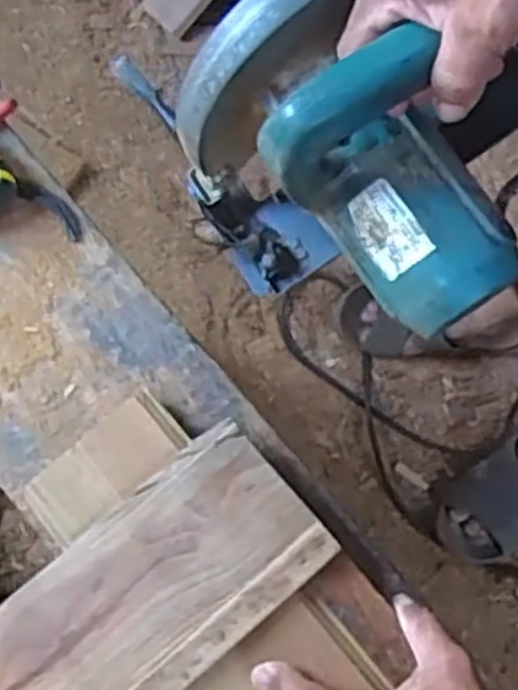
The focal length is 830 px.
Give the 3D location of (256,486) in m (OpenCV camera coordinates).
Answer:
(-0.004, 0.095, 0.590)

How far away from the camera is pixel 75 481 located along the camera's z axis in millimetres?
599

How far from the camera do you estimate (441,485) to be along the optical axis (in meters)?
1.256

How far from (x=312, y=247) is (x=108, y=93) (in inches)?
30.61

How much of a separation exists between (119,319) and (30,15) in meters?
0.829

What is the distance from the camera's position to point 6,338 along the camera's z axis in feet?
2.119

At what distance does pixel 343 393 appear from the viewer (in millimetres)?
1280

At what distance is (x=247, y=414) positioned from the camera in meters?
0.640

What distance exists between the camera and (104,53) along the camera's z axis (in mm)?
1283

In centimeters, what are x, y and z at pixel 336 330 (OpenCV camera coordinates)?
(11.3, -2.6, 129.2)

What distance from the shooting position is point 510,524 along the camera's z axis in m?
1.226

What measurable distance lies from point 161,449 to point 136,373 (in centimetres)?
7.1

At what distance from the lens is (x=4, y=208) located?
64.8 cm

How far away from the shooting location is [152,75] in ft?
4.246

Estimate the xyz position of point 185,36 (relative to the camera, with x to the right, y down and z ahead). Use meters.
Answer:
(-0.118, -0.493, 1.282)

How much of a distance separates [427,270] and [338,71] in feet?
0.424

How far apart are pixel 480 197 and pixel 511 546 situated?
0.848 meters
